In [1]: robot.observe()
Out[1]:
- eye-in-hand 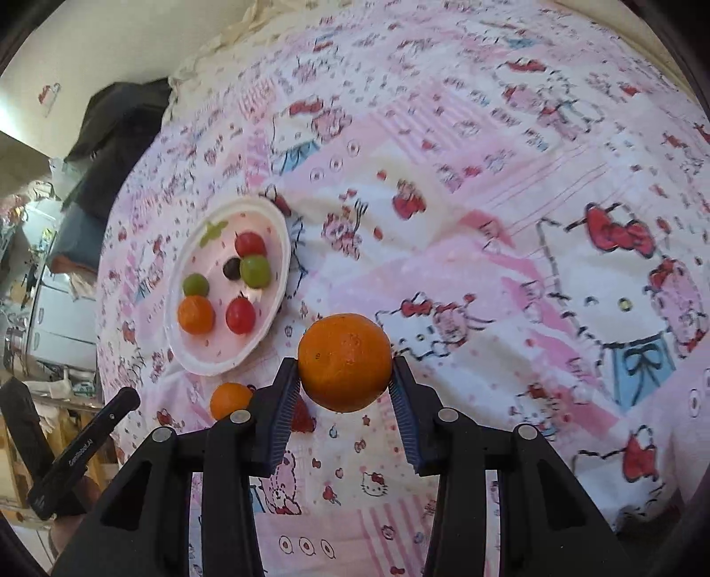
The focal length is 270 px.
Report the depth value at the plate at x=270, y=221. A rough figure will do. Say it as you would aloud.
Twenty-seven centimetres

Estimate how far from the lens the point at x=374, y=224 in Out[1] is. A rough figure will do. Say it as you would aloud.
Twenty-one centimetres

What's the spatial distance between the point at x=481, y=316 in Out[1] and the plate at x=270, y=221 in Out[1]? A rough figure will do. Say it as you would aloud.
Twenty-one centimetres

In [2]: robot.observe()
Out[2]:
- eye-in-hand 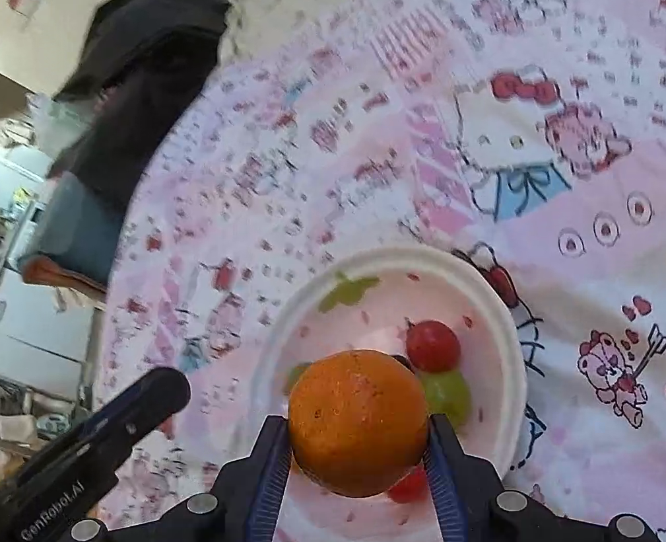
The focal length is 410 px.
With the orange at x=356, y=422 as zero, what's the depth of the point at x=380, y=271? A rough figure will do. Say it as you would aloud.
Seventeen centimetres

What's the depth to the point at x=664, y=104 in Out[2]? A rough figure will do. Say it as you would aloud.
Seventeen centimetres

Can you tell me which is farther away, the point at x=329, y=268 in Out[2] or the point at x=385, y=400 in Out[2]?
The point at x=329, y=268 in Out[2]

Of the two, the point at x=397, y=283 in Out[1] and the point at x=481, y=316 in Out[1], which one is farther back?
The point at x=397, y=283 in Out[1]

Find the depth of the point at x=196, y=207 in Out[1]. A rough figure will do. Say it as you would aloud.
Thirty-five centimetres

